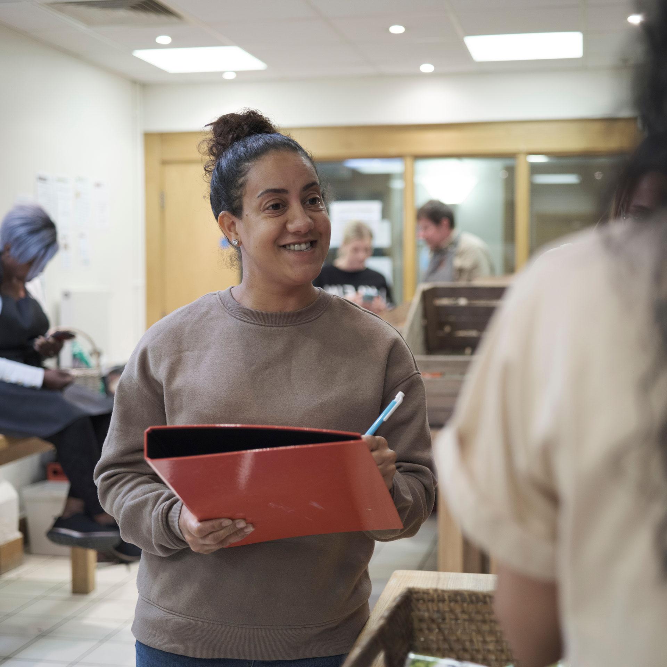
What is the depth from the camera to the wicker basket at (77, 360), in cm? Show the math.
Opposite edges: (80, 330), (80, 385)
Real span across the view ~ 29.2 cm
Span in the image = 385 - 330 = 55 px
Focal length ~ 810 px
Distance = focal length * real span / span in the image = 810 * 29.2 / 55 = 430.0 cm
